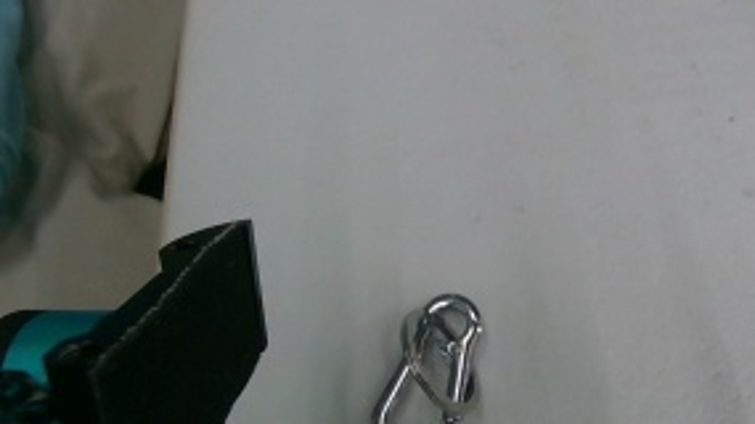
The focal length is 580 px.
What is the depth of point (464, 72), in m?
0.215
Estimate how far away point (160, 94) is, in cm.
37.5
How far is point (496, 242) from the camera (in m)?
0.183
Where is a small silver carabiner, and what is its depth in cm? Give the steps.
Position in the image: (425, 324)
Edges: (399, 370), (473, 396)
Span in the image = √((473 - 399)² + (396 - 370)²) = 78 px
Physical span ≈ 2.2 cm
Depth = focal length × physical span / span in the image = 580 × 2.2 / 78 = 16.4 cm
